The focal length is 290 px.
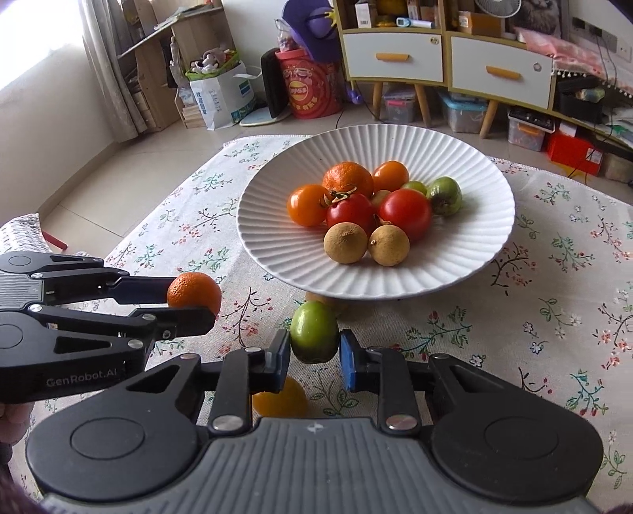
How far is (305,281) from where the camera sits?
16.1cm

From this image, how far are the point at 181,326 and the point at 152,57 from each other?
2162 mm

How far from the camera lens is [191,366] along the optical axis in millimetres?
81

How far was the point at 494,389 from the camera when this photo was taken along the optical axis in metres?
0.066

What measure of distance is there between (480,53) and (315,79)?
2.256ft

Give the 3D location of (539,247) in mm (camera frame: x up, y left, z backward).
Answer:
(17, -182, -187)

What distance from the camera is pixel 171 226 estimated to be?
302 mm

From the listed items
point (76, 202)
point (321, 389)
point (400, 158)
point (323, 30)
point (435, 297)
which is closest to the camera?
point (321, 389)

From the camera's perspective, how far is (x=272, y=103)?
117.2 centimetres

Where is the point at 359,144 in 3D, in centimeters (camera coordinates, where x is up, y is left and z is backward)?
(12.2, -4.4, -26.7)

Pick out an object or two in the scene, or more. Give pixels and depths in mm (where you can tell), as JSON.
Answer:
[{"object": "paper bag", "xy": [221, 99], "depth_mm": 1247}, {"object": "yellow-orange fruit", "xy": [281, 399]}, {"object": "green fruit", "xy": [315, 331], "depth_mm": 130}, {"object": "bowl", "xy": [474, 252], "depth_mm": 154}]

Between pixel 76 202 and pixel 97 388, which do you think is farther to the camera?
pixel 76 202

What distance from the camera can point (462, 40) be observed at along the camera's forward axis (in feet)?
2.065

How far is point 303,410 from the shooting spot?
141 millimetres

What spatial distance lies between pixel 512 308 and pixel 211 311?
0.635 feet

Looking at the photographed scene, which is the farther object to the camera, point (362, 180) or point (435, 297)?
point (362, 180)

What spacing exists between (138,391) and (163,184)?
1.287 metres

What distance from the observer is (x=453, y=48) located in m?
0.670
